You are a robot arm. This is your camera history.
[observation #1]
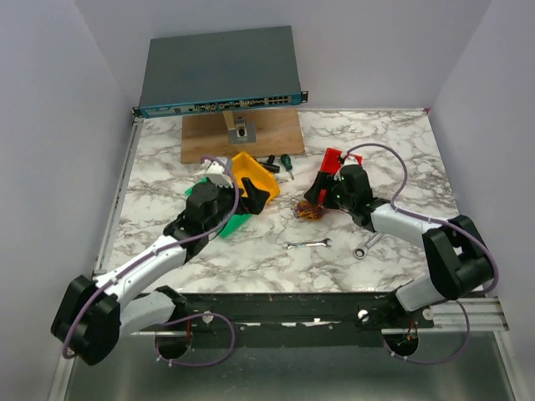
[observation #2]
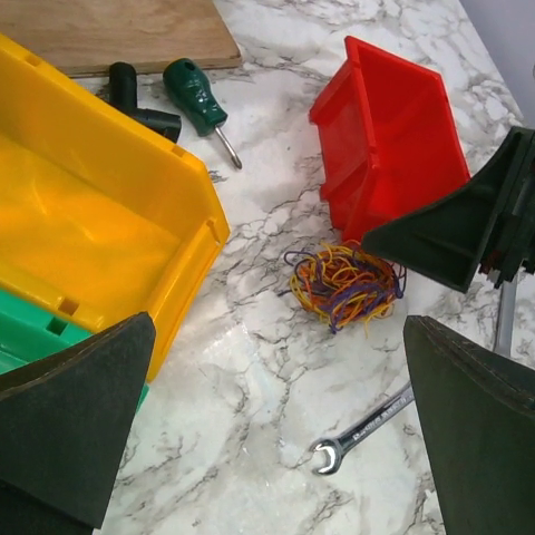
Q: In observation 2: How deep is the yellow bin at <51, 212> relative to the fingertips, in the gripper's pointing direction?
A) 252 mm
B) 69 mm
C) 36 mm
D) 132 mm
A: D
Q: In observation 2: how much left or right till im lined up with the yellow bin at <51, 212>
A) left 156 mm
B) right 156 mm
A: A
